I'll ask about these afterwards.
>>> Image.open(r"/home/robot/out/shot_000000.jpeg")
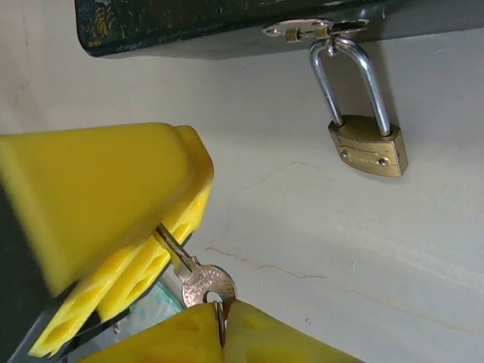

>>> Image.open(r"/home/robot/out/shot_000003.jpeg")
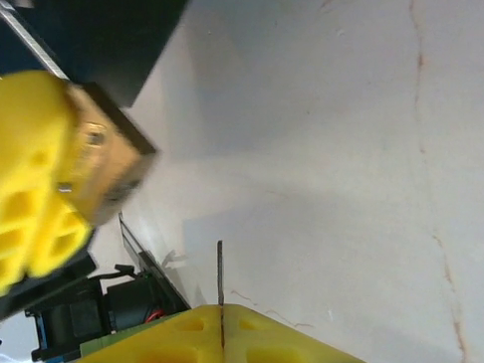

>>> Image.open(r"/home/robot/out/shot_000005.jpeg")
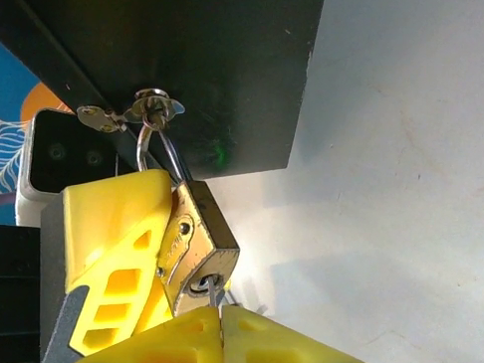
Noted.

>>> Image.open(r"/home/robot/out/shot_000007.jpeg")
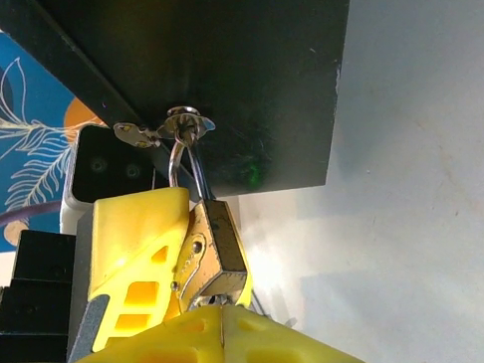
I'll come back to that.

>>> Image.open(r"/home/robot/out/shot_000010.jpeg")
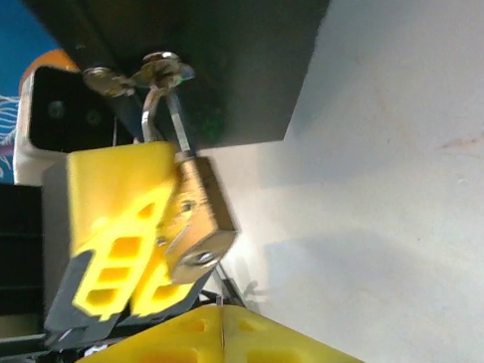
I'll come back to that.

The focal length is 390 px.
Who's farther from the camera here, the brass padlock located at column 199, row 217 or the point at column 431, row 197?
point at column 431, row 197
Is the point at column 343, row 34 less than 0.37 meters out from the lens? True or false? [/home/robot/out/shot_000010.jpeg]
True.
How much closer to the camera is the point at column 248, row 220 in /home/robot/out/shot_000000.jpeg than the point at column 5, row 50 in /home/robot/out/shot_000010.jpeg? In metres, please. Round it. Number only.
0.42
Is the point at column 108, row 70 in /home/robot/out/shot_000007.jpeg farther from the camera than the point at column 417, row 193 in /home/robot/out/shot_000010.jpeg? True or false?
False.
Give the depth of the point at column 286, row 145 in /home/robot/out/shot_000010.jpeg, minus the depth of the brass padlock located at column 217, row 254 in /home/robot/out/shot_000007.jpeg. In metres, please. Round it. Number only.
0.18
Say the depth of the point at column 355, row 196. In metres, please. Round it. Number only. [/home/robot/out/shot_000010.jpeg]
0.19
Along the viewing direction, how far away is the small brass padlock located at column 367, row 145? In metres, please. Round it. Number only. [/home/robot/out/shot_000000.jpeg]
0.17
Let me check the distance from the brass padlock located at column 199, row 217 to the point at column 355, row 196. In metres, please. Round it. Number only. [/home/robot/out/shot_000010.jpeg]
0.11
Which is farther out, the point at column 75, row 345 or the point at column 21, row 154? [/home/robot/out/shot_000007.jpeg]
point at column 21, row 154
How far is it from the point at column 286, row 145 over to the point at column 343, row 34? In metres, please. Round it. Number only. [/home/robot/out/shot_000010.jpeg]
0.10
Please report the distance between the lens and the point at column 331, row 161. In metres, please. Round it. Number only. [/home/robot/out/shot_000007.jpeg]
0.27
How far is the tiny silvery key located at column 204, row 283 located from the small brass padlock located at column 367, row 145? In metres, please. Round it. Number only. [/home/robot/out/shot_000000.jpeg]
0.10
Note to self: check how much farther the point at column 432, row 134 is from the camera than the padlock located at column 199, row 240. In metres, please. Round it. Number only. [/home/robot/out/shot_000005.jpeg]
0.04
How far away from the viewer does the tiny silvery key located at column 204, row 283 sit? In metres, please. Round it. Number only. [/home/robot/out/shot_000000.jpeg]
0.10
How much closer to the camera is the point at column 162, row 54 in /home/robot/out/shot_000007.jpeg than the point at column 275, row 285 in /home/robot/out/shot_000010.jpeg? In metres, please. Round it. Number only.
0.23
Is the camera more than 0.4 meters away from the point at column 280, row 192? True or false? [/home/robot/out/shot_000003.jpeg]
False.
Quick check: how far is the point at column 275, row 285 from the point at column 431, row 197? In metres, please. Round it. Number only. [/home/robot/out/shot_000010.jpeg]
0.23
